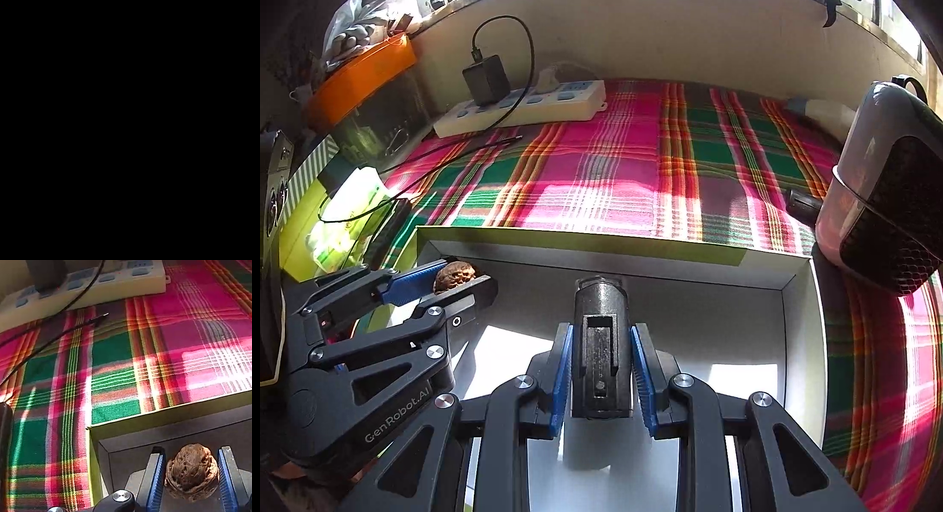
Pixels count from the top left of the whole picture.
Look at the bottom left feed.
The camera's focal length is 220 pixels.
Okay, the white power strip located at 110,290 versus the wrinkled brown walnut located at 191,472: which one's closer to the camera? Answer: That's the wrinkled brown walnut.
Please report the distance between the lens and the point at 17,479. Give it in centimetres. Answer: Depth: 14.3 centimetres.
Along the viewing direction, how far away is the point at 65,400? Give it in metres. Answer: The depth is 0.177 metres.
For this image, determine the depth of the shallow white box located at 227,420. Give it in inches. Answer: The shallow white box located at 227,420 sits about 4.9 inches away.
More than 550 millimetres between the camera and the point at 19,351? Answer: No
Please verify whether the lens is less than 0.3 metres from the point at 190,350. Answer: Yes
